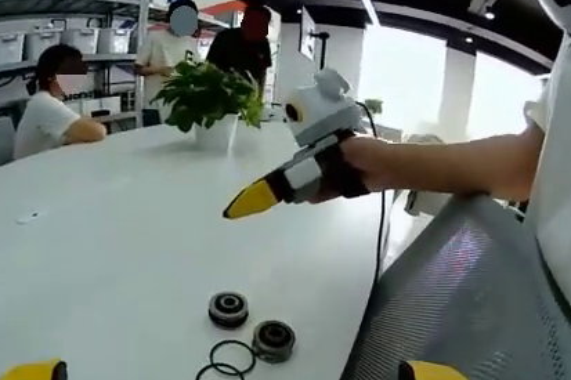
Advising a photographer using on-camera flash on two matching objects: which risks being overexposed, the potted plant or the wheels? the wheels
Would the potted plant need a longer hook than the wheels to pull it in to the camera? yes
Scanning this photo from top to bottom, which of the potted plant or the wheels do you reach last? the wheels
